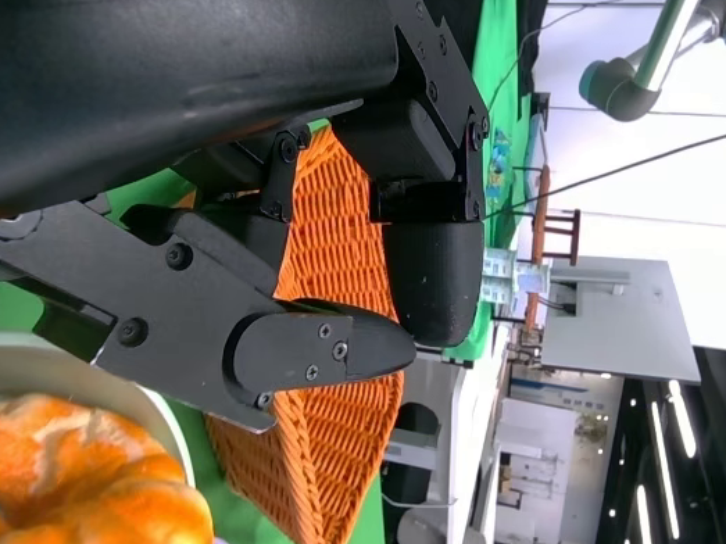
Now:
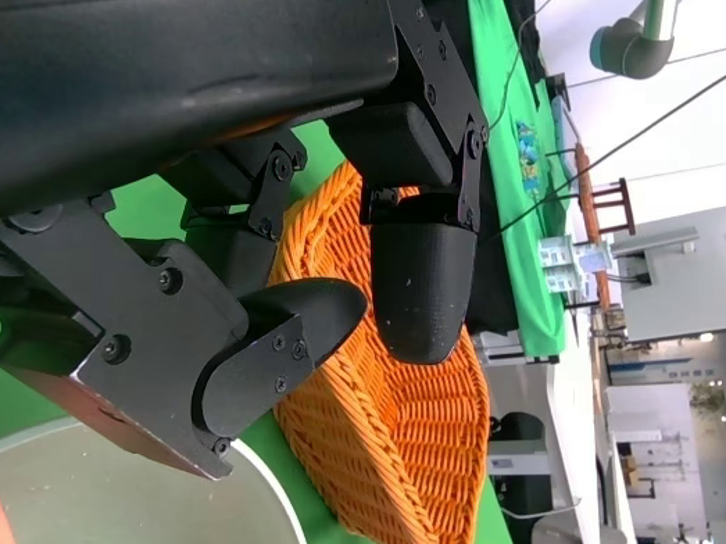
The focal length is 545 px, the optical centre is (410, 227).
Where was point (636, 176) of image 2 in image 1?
[590, 211]
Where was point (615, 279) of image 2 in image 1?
[544, 303]
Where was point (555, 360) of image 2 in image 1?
[469, 365]
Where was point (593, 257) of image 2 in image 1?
[531, 278]
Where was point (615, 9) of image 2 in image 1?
[615, 46]
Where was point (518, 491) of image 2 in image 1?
[398, 479]
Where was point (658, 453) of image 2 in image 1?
[534, 469]
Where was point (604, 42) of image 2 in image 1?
[596, 75]
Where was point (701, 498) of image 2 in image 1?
[560, 519]
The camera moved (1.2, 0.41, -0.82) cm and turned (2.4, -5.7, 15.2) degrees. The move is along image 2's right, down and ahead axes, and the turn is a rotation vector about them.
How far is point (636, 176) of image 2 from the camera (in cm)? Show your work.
Same point in image 1: (590, 211)
Lens distortion: small
Without the rotation = (590, 211) rotated by (-2.4, 5.7, -15.2) degrees = (643, 178)
Parallax in x = 643 - 636 = 7 px, too small to triangulate
Depth ~ 203.1 cm
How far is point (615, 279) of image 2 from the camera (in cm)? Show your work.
Same point in image 1: (544, 303)
Lens distortion: small
Without the rotation = (544, 303) rotated by (-2.4, 5.7, -15.2) degrees = (623, 282)
Parallax in x = 623 - 615 = 8 px, too small to triangulate
Depth ~ 146.6 cm
